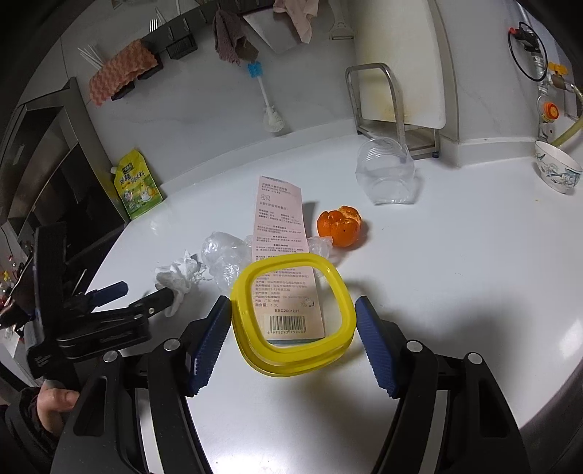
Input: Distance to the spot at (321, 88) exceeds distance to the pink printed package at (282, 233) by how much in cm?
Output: approx. 19.1 cm
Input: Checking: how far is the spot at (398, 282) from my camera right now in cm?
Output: approx. 17.3 cm
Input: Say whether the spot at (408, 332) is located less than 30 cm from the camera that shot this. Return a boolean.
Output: true
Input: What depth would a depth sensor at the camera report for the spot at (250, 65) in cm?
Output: approx. 35.5 cm
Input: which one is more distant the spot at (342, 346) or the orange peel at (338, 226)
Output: the orange peel at (338, 226)
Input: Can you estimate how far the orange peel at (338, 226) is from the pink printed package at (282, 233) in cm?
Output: approx. 5.8 cm
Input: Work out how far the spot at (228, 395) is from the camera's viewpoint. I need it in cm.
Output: approx. 13.9 cm
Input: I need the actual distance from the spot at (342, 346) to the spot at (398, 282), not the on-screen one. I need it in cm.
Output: approx. 9.2 cm
